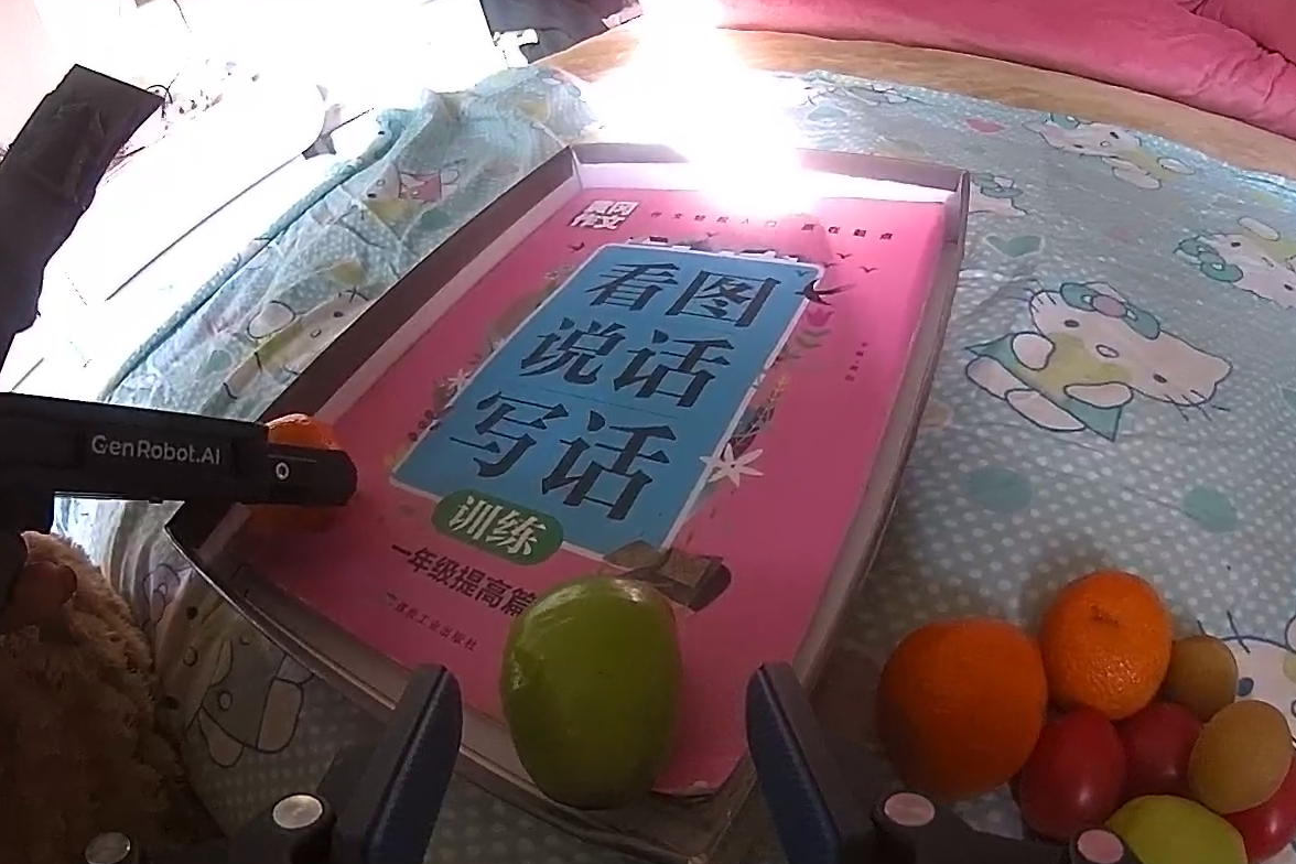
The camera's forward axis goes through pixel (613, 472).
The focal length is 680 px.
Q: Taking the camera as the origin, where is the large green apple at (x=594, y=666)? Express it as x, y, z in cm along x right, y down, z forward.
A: (-0.3, 3.2, 13.1)
